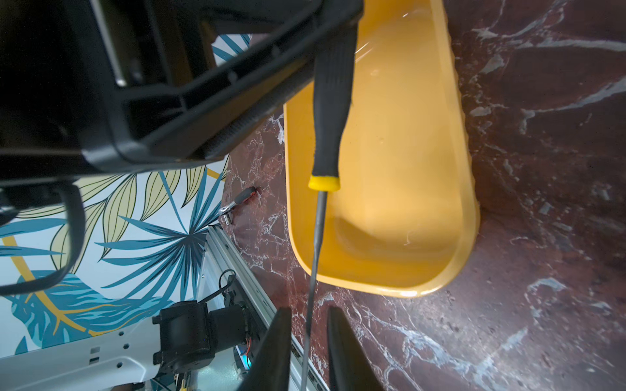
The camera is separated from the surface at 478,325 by 16.1 centimetres.
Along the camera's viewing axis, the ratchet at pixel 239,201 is 45.8 centimetres out.
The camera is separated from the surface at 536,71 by 14.5 centimetres.
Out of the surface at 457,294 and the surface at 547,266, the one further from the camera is the surface at 457,294.
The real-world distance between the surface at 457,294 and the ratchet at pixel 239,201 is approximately 39.1 centimetres.
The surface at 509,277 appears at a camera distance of 15.0 centimetres.
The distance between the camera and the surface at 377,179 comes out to 22.7 centimetres.
